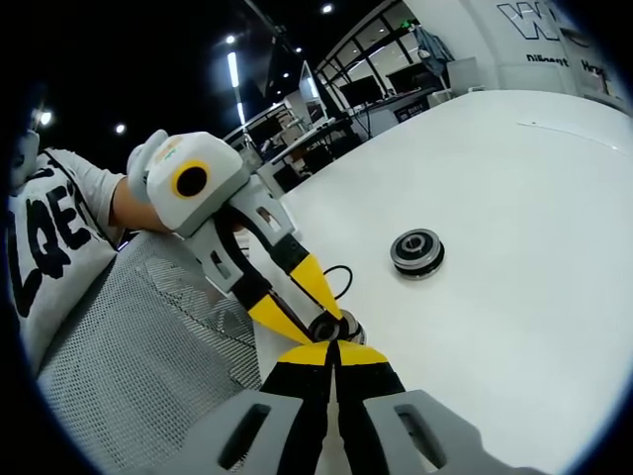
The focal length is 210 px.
the spot at pixel (211, 226) camera distance (m)	0.13
camera proximity the spot at pixel (297, 272) vs the spot at pixel (356, 266)	spot at pixel (297, 272)
the spot at pixel (430, 161)–the spot at pixel (289, 182) distance (m)	3.00
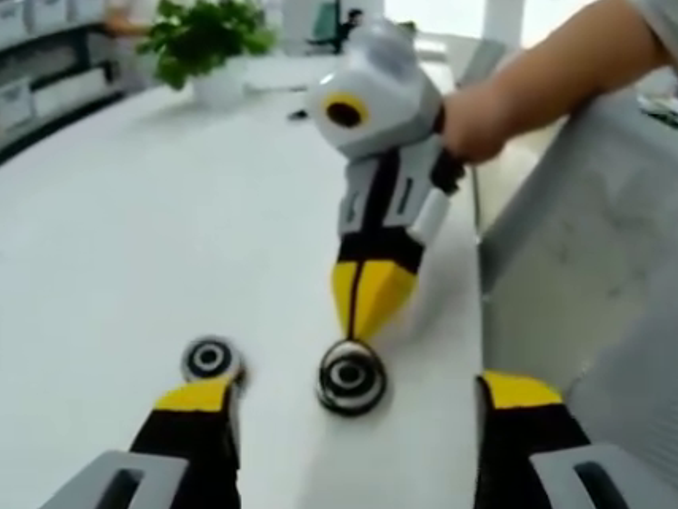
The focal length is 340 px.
the spot at pixel (547, 409) camera distance (m)	0.07
camera proximity the spot at pixel (181, 275) vs the spot at pixel (305, 135)	spot at pixel (181, 275)
the spot at pixel (305, 135)–the spot at pixel (269, 240) distance (m)	0.31
